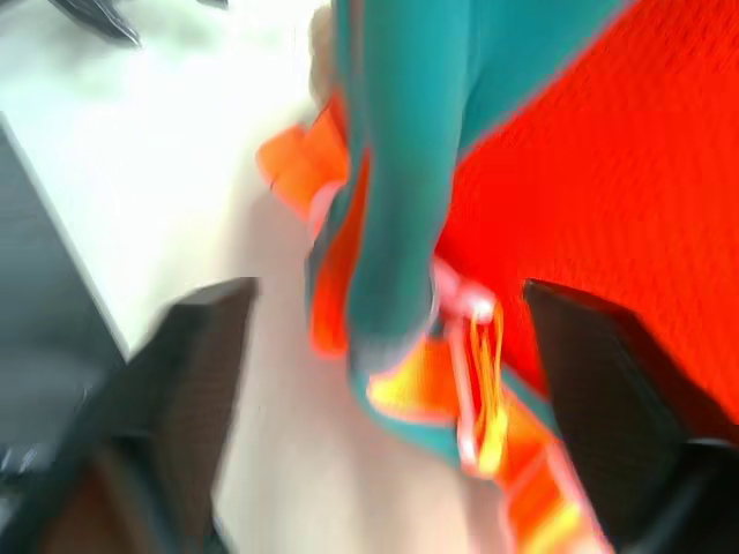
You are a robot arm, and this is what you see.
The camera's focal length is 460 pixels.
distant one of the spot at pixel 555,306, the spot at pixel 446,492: The spot at pixel 446,492.
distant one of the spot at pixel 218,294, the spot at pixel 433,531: The spot at pixel 433,531.
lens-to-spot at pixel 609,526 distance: 0.070 metres.
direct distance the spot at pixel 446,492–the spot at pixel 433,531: 0.015 metres.
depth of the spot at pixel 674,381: 0.063 metres.
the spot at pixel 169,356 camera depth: 0.067 metres.
